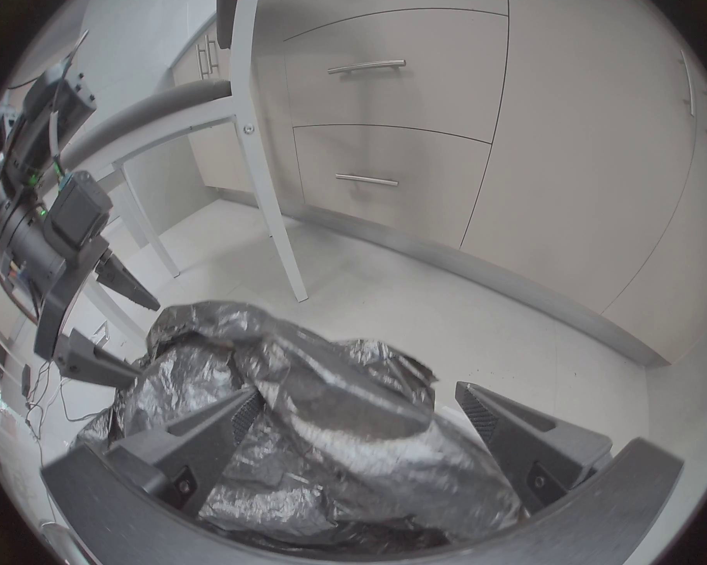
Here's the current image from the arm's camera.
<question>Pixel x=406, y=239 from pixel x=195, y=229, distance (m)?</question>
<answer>approx. 0.904 meters</answer>
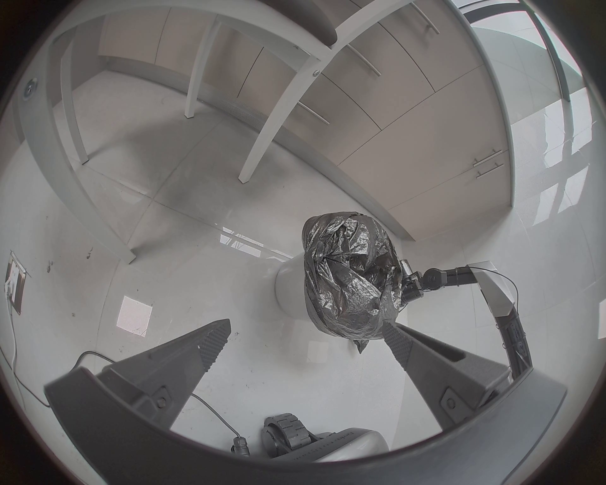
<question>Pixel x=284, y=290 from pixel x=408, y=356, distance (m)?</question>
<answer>approx. 0.349 meters</answer>
